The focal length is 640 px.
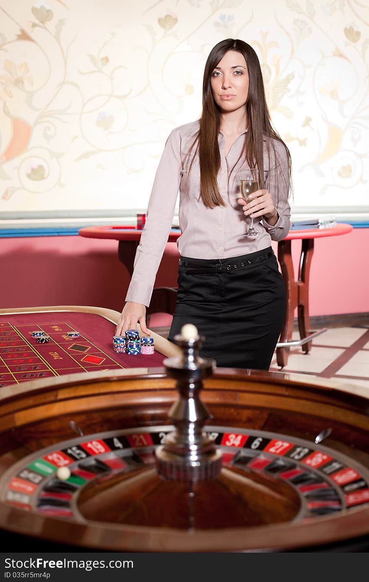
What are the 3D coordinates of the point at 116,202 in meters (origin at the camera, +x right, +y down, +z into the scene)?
(-0.47, -0.62, 4.43)

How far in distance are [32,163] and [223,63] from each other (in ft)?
7.81

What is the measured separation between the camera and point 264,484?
587 millimetres

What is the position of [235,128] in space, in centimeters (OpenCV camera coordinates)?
(17, -55, 213)

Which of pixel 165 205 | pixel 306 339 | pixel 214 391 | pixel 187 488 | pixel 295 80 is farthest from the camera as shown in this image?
pixel 295 80

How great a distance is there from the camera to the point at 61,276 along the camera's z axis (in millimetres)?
4336

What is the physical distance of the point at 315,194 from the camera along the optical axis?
5.07 meters

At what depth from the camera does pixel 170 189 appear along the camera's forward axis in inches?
78.8

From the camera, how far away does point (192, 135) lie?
6.79ft

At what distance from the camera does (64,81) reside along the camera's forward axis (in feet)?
13.6

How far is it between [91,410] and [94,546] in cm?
35

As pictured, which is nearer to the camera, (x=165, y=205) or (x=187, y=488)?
(x=187, y=488)

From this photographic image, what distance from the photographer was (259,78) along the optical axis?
2088mm

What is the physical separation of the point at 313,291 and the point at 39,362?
4.13 metres

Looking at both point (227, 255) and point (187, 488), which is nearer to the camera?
point (187, 488)

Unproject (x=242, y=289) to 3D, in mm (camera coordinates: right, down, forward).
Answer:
(183, -6, 2012)

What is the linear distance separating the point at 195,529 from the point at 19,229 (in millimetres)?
3886

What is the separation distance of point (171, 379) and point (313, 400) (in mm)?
178

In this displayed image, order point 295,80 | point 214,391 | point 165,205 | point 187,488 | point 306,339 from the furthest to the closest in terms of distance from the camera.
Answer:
point 295,80 > point 306,339 > point 165,205 > point 214,391 > point 187,488

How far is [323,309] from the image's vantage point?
5.27 meters

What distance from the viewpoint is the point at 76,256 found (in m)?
4.38

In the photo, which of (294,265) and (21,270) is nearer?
(21,270)

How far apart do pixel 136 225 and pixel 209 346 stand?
2.40 metres
